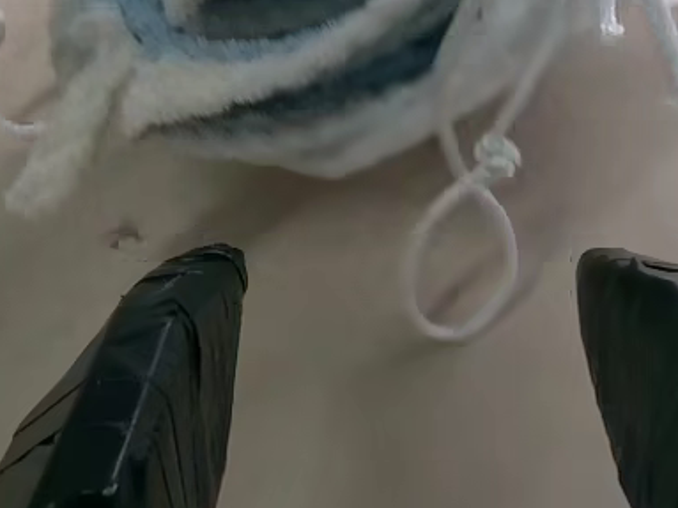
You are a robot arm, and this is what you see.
Input: depth check: the point at (57,130) beyond the point at (310,206)?
Output: No.
Input: Guess how far the point at (124,360) is from the lens. Answer in a sentence.
Output: The camera is 6.7cm from the point at (124,360).
Input: Compute the depth of the point at (516,289) in camera coordinates. Tell me briefly.
Output: About 14.2cm.
Input: I need to know if the point at (517,277) is closer than 30cm to the camera.
Output: Yes.
Input: Depth to the point at (103,119), please. Answer in a sentence.
Output: That's 11.9cm.
Input: In three-dimensional space, how far apart are the point at (516,289) and the point at (57,130)? Tell me briefly.
Output: Best guess: 9.2cm.
